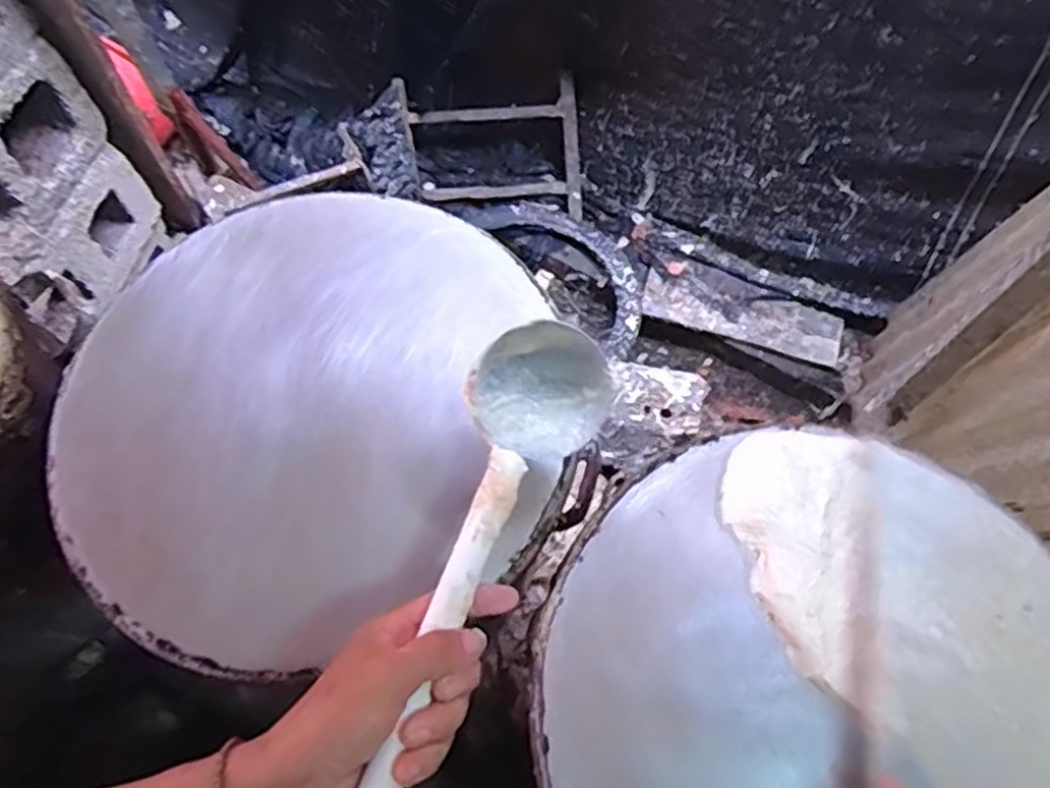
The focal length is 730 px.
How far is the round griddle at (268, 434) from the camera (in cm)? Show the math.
Opposite edges: (373, 195), (173, 661)
Real size ≈ 38.5 cm
Apparent size = √((373 − 173)² + (661 − 195)²) = 507 px
Depth = focal length × real size ÷ apparent size = 730 × 38.5 ÷ 507 = 55.4 cm
